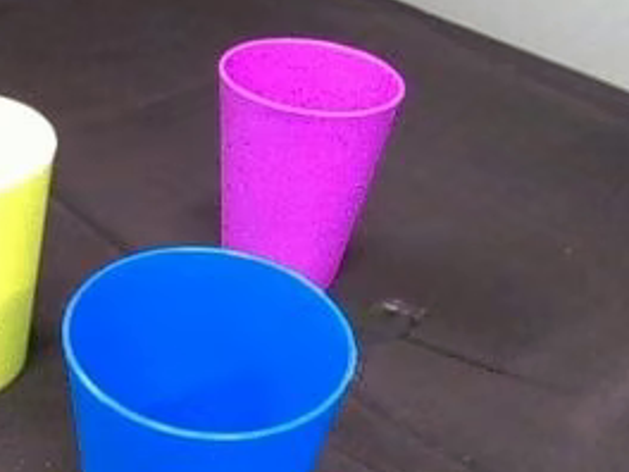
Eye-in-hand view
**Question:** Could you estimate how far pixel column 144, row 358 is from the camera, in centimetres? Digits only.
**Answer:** 23.6

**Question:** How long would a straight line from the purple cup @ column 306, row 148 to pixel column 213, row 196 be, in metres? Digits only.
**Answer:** 0.110

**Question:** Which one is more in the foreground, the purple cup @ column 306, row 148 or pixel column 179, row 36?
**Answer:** purple cup @ column 306, row 148

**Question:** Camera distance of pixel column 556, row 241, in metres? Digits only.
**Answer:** 0.418

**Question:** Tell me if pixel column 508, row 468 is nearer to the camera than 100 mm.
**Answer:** No

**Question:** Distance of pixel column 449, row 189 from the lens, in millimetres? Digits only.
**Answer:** 443

